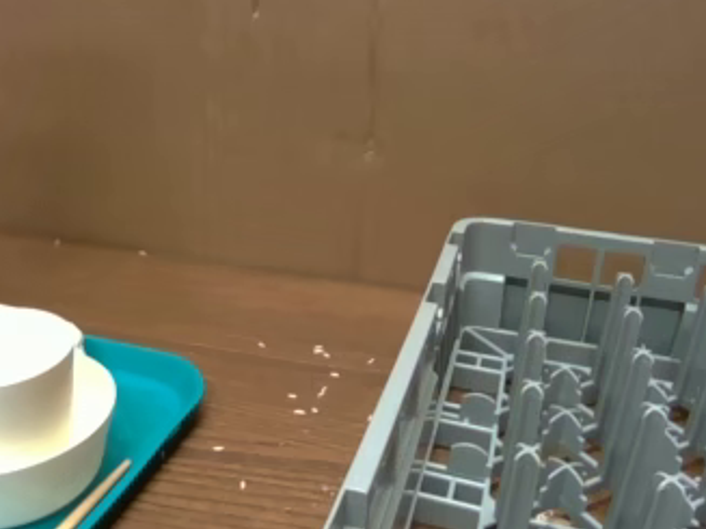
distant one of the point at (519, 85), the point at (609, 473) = point at (519, 85)
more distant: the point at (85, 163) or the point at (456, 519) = point at (85, 163)
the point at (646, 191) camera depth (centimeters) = 56.6
